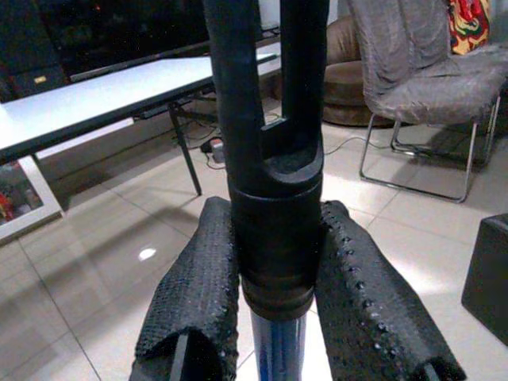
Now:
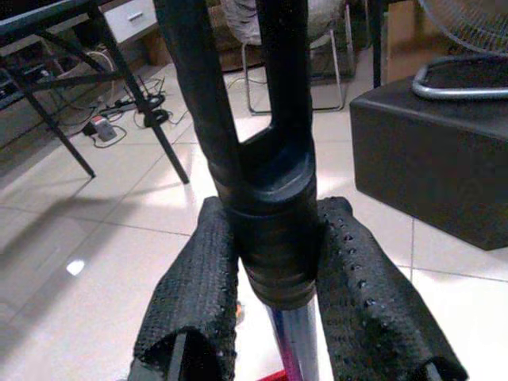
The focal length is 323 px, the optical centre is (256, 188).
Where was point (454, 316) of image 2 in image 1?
out of view
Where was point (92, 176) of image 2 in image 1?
[199, 194]
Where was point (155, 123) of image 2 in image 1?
hidden
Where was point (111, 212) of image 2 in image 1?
hidden
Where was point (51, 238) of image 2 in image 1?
[152, 241]
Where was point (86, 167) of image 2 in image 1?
[197, 184]
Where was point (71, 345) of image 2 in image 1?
hidden
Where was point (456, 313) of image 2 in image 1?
out of view
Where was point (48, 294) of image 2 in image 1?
[138, 294]
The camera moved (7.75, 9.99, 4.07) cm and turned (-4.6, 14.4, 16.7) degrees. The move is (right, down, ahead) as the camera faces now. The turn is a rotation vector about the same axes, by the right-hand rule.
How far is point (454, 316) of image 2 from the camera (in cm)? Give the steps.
In image 1: out of view, so can't triangulate
Depth by eye ≈ 65.5 cm
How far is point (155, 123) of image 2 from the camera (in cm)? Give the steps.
In image 1: hidden, so can't triangulate
Depth by eye ≈ 106.7 cm
